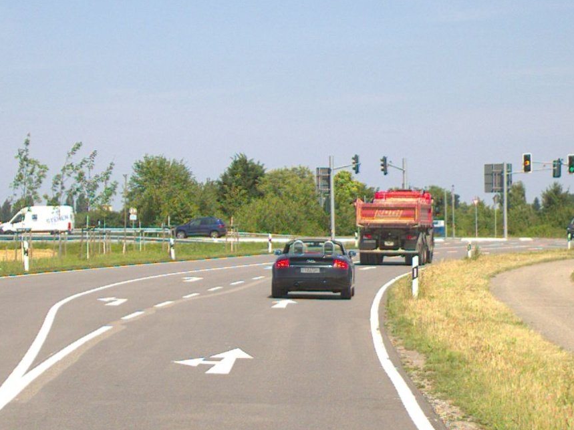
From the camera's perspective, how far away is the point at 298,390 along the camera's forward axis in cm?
2115

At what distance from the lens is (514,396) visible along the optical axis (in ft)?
65.8

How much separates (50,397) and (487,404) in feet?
12.4

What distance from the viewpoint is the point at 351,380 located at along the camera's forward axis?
22836 mm

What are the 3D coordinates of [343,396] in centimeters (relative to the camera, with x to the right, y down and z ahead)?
(51, 161, 2044)

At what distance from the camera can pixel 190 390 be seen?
68.4 feet

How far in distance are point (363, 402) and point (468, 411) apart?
95 centimetres

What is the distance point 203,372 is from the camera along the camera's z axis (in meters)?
23.7

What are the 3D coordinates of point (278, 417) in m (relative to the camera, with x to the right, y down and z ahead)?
(-0.07, 1.61, 18.27)

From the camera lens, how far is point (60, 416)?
18.1 metres

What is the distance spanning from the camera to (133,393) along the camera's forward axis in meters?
20.7

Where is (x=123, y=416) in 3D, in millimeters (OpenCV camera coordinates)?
(-1306, 1596, 18205)

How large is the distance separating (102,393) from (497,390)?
145 inches

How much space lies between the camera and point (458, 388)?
22.0 meters

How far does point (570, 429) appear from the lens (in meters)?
16.6
